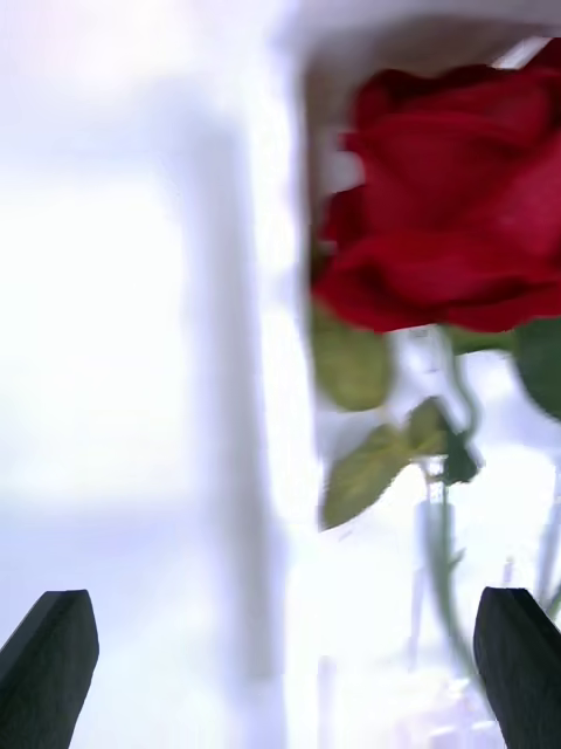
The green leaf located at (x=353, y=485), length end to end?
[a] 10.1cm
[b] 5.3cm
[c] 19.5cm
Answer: b
